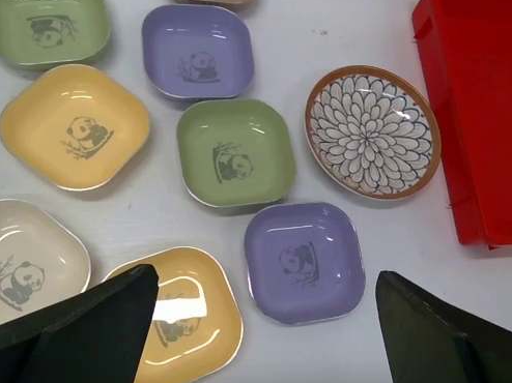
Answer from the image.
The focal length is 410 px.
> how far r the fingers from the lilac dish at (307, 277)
0.370 m.
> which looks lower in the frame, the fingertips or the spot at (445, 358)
The spot at (445, 358).
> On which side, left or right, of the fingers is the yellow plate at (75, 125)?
Left.
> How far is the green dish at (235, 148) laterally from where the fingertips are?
Left 0.057 m.
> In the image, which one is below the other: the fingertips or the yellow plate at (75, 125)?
The fingertips.
